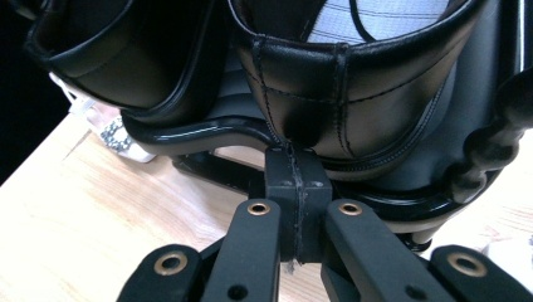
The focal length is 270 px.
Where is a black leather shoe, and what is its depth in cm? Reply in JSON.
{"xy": [121, 47], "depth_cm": 13.9}
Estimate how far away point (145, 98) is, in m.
0.17
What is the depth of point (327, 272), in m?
0.07
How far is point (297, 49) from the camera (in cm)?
7.0
